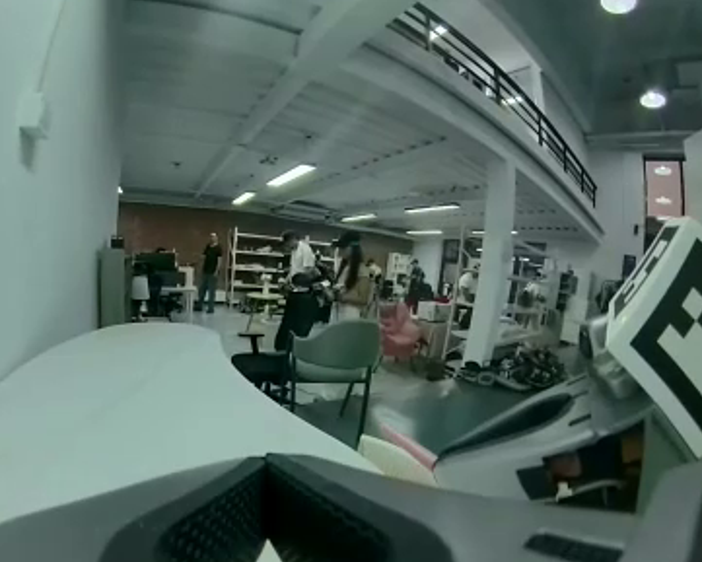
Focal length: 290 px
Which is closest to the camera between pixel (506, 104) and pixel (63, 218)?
pixel (63, 218)
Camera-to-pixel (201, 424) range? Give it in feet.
1.3
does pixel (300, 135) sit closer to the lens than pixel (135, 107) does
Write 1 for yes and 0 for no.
0
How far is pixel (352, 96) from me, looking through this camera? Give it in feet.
8.7
